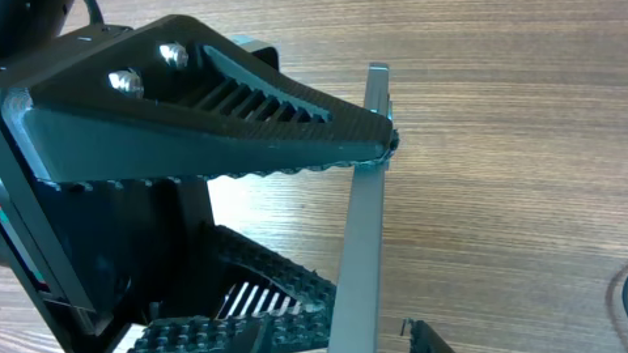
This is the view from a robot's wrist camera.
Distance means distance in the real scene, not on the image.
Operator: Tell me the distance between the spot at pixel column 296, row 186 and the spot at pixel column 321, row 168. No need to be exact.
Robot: About 301 millimetres.
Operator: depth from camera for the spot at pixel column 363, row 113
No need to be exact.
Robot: About 111 millimetres.
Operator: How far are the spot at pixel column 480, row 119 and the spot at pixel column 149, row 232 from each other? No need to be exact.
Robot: About 320 millimetres.
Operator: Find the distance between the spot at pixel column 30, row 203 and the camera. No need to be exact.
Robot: About 107 millimetres.
